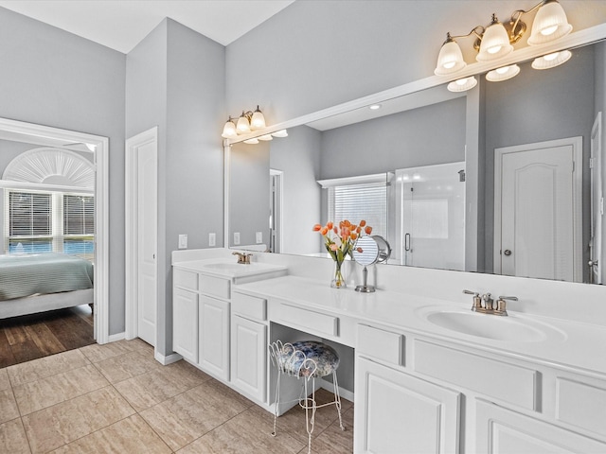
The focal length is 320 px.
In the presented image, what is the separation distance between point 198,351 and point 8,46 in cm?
295

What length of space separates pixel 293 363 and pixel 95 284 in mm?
2564

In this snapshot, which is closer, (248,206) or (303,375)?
(303,375)

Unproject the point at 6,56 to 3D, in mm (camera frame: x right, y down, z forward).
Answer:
(-2449, -1410, 2656)

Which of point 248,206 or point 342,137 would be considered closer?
point 342,137

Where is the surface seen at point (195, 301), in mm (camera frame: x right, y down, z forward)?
(-835, 578, 2502)

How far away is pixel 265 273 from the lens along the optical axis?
2.38 m

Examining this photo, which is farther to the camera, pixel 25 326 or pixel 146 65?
pixel 25 326

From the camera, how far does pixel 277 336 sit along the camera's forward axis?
197 centimetres

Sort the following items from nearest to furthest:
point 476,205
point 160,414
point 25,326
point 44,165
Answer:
1. point 476,205
2. point 160,414
3. point 25,326
4. point 44,165

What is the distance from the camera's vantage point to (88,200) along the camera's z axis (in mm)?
6762

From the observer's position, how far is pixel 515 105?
157 centimetres

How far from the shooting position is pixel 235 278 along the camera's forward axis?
2174 mm

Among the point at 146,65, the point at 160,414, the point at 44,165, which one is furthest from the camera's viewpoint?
the point at 44,165

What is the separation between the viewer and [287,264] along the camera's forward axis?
2561mm

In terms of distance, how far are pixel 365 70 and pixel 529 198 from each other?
1.26 metres

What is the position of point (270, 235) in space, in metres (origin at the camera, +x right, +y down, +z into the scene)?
(-0.27, 0.08, 2.69)

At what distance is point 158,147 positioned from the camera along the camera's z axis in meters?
2.83

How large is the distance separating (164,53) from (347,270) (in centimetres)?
244

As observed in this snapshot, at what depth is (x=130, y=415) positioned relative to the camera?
6.68 ft

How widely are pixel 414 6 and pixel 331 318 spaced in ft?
6.02

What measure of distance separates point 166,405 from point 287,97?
2424 millimetres

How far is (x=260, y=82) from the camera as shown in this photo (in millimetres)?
2824
